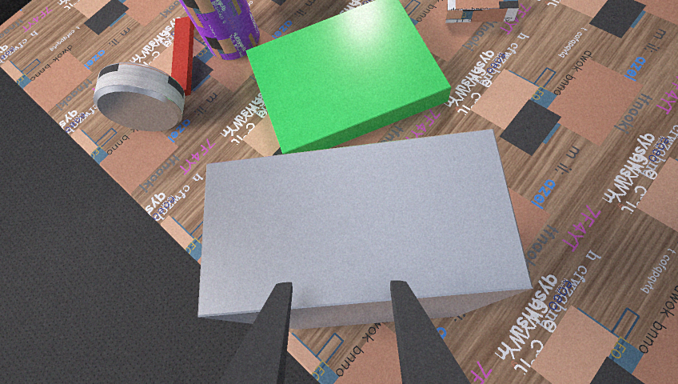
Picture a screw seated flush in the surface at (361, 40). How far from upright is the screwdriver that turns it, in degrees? about 0°
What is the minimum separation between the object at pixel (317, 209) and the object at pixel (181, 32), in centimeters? about 23.5cm
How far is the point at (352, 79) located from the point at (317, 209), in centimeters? about 26.7cm
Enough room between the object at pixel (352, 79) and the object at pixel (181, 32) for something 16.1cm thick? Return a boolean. false
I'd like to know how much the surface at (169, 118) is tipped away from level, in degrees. about 90°
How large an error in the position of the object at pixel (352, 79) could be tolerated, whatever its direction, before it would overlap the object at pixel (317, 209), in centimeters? about 9.3cm
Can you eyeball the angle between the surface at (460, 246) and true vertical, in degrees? about 90°
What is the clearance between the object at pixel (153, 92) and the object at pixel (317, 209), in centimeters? about 19.1cm
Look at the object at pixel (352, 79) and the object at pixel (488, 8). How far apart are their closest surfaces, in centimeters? about 4.5cm
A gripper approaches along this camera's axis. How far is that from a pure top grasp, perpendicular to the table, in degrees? about 22°
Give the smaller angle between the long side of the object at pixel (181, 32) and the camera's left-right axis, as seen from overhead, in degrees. about 84°
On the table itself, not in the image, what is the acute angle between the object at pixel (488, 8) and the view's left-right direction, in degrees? about 5°
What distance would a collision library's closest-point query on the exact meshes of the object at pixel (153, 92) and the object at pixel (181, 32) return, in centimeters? about 1.2cm
